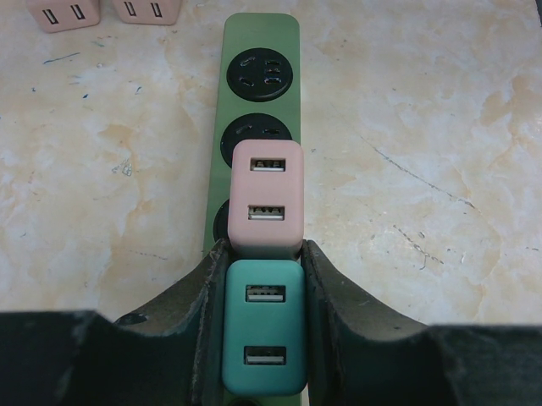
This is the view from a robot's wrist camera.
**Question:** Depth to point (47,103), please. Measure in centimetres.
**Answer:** 23.1

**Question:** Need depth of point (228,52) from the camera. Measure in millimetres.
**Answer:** 211

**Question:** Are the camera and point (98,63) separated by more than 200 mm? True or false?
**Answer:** True

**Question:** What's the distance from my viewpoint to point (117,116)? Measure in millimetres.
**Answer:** 228

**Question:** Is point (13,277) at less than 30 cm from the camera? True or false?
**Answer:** True

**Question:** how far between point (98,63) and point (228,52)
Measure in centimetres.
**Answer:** 9.7

